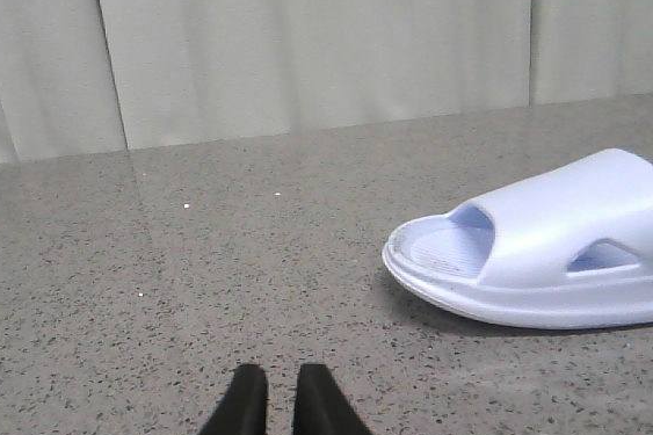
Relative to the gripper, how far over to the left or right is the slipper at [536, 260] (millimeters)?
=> Right 110 mm
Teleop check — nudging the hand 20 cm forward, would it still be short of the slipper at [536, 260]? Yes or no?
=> No
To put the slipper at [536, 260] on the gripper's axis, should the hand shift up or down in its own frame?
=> Down
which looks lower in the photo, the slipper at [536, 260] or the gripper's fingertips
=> The gripper's fingertips
